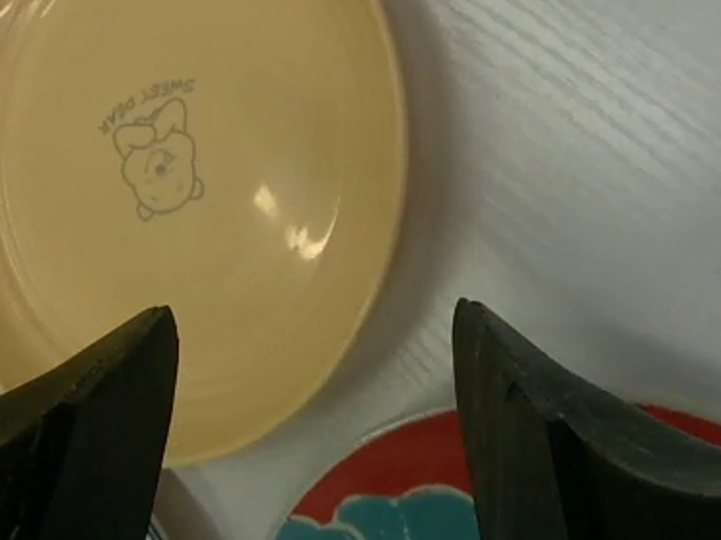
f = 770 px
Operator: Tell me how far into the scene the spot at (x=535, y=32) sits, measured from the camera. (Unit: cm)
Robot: 20 centimetres.
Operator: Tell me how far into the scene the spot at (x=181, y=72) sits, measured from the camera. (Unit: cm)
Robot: 25 centimetres.
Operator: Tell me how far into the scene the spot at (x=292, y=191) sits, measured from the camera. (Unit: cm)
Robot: 23 centimetres.
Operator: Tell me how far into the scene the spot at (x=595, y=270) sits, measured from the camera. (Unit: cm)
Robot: 20 centimetres.
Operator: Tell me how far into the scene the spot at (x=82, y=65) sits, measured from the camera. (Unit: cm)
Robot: 26 centimetres.
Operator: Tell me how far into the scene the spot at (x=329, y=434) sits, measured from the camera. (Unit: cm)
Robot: 24 centimetres.
